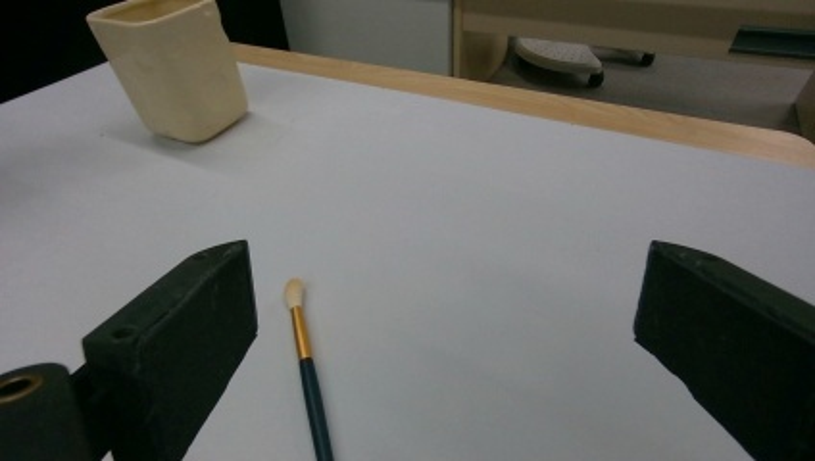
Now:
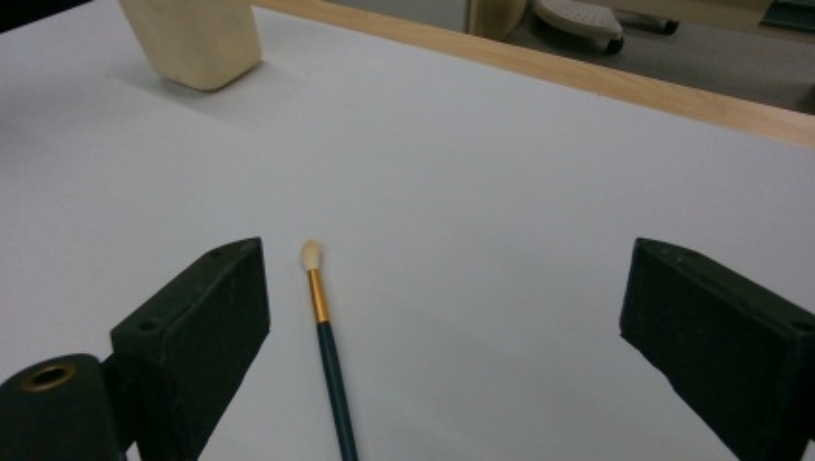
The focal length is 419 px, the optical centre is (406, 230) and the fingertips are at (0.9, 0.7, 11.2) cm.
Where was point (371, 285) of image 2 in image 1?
[355, 319]
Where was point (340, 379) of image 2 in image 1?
[322, 414]
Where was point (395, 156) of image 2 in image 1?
[378, 194]
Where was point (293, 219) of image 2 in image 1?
[276, 259]
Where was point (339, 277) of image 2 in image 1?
[323, 314]
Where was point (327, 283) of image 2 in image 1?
[311, 320]
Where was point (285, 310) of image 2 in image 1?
[266, 349]
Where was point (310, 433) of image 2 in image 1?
out of view
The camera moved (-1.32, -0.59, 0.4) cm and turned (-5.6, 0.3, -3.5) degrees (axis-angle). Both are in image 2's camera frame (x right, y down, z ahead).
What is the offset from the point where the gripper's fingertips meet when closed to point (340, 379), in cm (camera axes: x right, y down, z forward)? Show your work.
In image 1: (322, 414)
Lens distortion: small
With the camera's turn undone = (322, 414) rotated by (5.6, -0.3, 3.5) degrees = (313, 362)
Parallax in x = 313 - 340 = -27 px
Pixels from centre = 313 - 406 = -93 px
Depth = (focal length · move right - pixels from centre · move ahead) / parallax = (419 · (-1.32) - (-93) · 0.4) / (-27) = (-553.08 - (-37.2)) / (-27) = -515.88 / (-27) = 19.1 cm
Right of the camera = (x - centre x) · depth / focal length = (340 - 406) · 19.1 / 419 = -3.0 cm
Down from the camera = (y - centre y) · depth / focal length = (379 - 230) · 19.1 / 419 = 6.8 cm
Offset = (right, down, depth) - fingertips = (-3.0, 6.8, 19.1) - (0.9, 0.7, 11.2) = (-3.9, 6.1, 7.9) cm
Between the fingers? no
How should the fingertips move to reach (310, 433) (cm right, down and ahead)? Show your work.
In image 1: out of view, so can't triangulate
Depth ≈ 18.0 cm
Right of the camera = (x - centre x) · depth / focal length = (310 - 406) · 18.0 / 419 = -4.1 cm
Down from the camera = (y - centre y) · depth / focal length = (433 - 230) · 18.0 / 419 = 8.7 cm
Offset = (right, down, depth) - fingertips = (-4.1, 8.7, 18.0) - (0.9, 0.7, 11.2) = (-5.0, 8.0, 6.8) cm
Between the fingers? no
